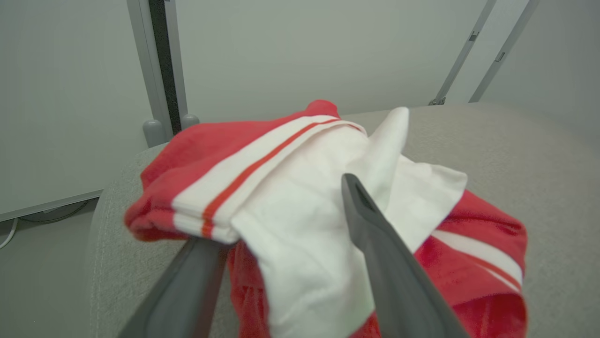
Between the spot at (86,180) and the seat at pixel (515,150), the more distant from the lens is the spot at (86,180).
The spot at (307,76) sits 25 inches from the camera.
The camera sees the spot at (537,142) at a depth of 16 inches.
